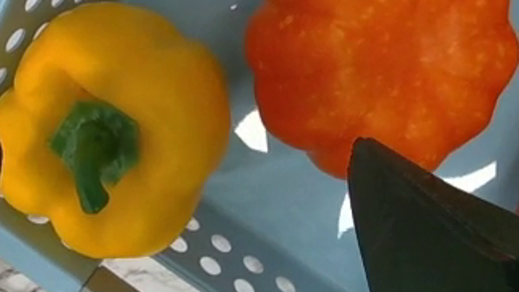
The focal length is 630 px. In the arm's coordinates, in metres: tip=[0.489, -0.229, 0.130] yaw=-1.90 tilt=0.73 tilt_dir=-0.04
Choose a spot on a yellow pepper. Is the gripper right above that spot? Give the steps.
Yellow pepper: at (112, 122)
Going straight down, the gripper lands at: (201, 119)
Error right in the image ~ -0.025 m
Error up in the image ~ -0.001 m
Image right, in the arm's axes = (cos(yaw), sin(yaw)) = (cos(-1.90), sin(-1.90)) = (-0.323, -0.946)
Image up, in the arm's axes = (-sin(yaw), cos(yaw)) = (0.946, -0.323)
Move = error right * image right + error up * image up = -0.025 * (-0.323, -0.946) + (-0.001) * (0.946, -0.323) = (0.007, 0.024) m
New position = tip + move = (0.489, -0.229) + (0.007, 0.024) = (0.496, -0.205) m
Distance to move = sqrt(0.007**2 + 0.024**2) = 0.025 m
Lined up (within 0.02 m)? 0.025 >= 0.02, so no
